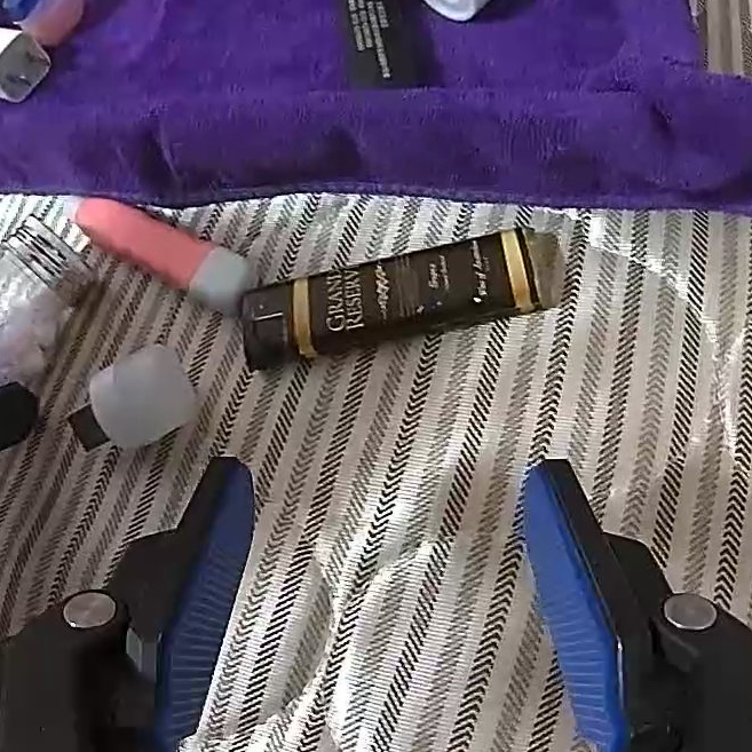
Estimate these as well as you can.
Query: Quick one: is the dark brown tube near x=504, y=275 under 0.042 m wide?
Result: Yes.
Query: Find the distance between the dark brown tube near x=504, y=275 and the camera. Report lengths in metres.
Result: Estimated at 0.170 m.
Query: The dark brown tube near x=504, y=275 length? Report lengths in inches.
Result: 3.3 in end to end.
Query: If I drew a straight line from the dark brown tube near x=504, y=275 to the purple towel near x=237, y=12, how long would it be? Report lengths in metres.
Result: Close to 0.168 m.
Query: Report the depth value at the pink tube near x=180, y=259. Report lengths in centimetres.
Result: That's 19.5 cm.
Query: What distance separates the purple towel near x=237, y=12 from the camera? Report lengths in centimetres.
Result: Close to 26.2 cm.
